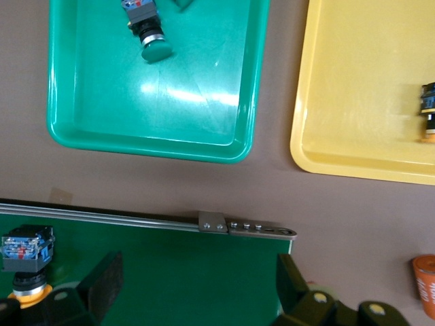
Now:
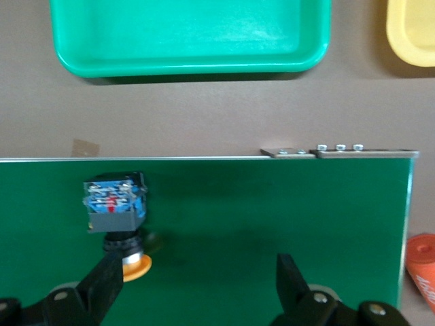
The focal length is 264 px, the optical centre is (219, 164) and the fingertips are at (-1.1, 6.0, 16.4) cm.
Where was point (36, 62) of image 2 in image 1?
[29, 125]
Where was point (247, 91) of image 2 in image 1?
[191, 168]
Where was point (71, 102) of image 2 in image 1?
[54, 159]
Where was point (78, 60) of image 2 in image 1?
[64, 133]
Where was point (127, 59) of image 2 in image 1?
[102, 134]
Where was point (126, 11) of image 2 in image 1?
[106, 97]
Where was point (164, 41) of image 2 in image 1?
[133, 124]
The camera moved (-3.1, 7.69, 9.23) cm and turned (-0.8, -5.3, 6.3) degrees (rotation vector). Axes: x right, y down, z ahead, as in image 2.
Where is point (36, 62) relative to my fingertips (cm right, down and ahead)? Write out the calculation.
Match in image 1: (29, 125)
Lens distortion: small
Corrected for the turn = (29, 125) rotated by (0.8, 5.3, -6.3) degrees = (60, 142)
Shift in y = 142 - 62 = 80 px
Pixels from centre = 142 - 164 = -22 px
Depth = (focal length * move down - pixels from centre * move ahead) / shift = (264 * 7.69 - (-22) * 9.23) / 80 = (2030.16 - (-203.06)) / 80 = 2233.22 / 80 = 27.9 cm
Right of the camera: about -19.6 cm
Down from the camera: about -10.9 cm
Offset = (right, down, depth) - fingertips = (-19.6, -10.9, 27.9) - (-1.1, 6.0, 16.4) = (-18.5, -16.9, 11.5) cm
If I closed now, would that point be between the fingertips? no
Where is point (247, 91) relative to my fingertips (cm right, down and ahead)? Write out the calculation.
Match in image 1: (191, 168)
Lens distortion: small
Corrected for the turn = (191, 168) rotated by (0.8, 5.3, -6.3) degrees = (216, 166)
Shift in y = 166 - 91 = 75 px
Pixels from centre = 166 - 164 = 2 px
Depth = (focal length * move down - pixels from centre * move ahead) / shift = (264 * 7.69 - 2 * 9.23) / 75 = (2030.16 - 18.46) / 75 = 2011.7 / 75 = 26.8 cm
Right of the camera = (x - centre x) * depth / focal length = (247 - 219) * 26.8 / 264 = 2.8 cm
Down from the camera = (y - centre y) * depth / focal length = (91 - 164) * 26.8 / 264 = -7.4 cm
Offset = (right, down, depth) - fingertips = (2.8, -7.4, 26.8) - (-1.1, 6.0, 16.4) = (3.9, -13.4, 10.4) cm
If I closed now, would that point be between the fingertips? no
